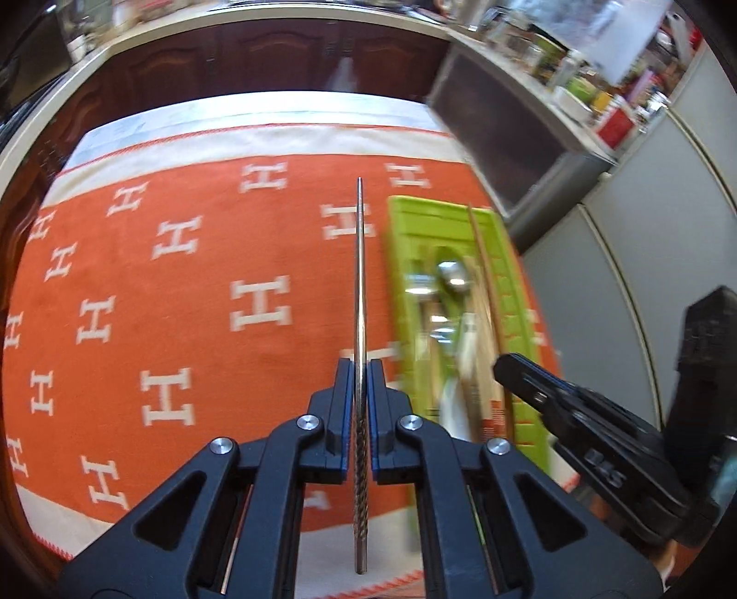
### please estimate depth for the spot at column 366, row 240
approx. 27.9 cm

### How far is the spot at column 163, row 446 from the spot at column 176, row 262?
approx. 16.3 cm

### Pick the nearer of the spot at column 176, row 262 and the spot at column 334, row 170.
the spot at column 176, row 262

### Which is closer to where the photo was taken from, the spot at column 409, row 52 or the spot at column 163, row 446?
the spot at column 163, row 446

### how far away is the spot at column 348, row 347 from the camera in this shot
approx. 22.7 cm

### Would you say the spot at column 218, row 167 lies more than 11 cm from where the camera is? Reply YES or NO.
YES

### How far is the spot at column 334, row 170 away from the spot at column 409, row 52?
approx. 80.3 cm

